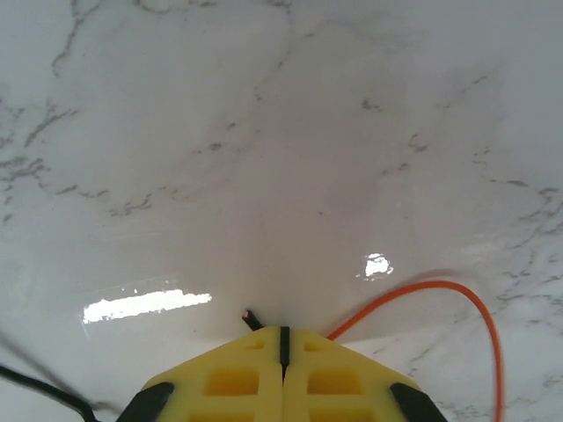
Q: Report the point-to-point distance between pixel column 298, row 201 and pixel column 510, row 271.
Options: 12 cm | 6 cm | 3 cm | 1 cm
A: 6 cm
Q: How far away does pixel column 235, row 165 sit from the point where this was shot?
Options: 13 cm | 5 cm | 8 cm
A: 8 cm
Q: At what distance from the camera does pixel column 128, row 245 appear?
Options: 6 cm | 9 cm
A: 9 cm
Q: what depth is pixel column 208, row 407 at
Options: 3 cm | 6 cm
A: 6 cm
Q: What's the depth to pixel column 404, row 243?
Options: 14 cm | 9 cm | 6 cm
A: 9 cm
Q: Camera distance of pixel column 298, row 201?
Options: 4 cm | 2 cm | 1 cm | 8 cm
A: 8 cm
